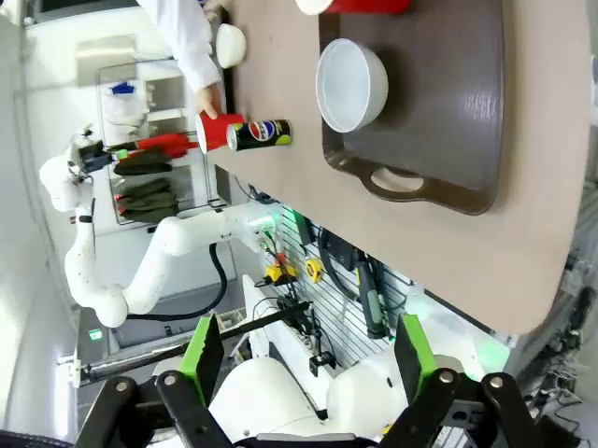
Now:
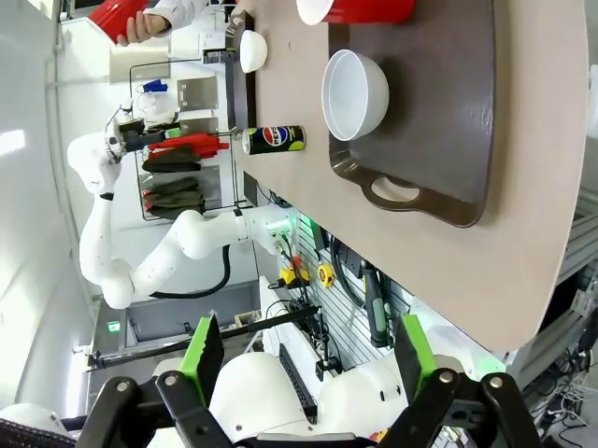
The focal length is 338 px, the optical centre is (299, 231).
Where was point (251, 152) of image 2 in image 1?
[238, 148]
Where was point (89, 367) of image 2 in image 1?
[81, 382]
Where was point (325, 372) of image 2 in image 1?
[320, 368]
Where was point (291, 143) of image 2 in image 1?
[278, 137]
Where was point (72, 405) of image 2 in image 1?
[61, 419]
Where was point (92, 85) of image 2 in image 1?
[59, 90]
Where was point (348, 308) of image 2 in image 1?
[339, 301]
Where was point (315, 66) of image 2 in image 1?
[301, 59]
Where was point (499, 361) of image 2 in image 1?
[502, 345]
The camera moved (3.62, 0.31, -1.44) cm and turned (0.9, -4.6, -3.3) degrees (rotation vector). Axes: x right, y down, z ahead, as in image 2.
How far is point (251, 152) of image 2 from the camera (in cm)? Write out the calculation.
Same point in image 1: (238, 148)
Lens distortion: small
Without the rotation = (238, 148) rotated by (-0.9, 4.6, 3.3) degrees = (270, 152)
Disparity in x = 270 - 251 = 19 px
Pixels from centre = 270 - 299 = -29 px
Depth = (focal length * move right - pixels from centre * move ahead) / disparity = (338 * 3.62 - (-29) * (-1.44)) / 19 = (1223.56 - 41.76) / 19 = 1181.8 / 19 = 62.2 cm
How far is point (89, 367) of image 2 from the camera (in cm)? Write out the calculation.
Same point in image 1: (81, 382)
Lens distortion: too large to triangulate
Depth by eye: about 64.8 cm
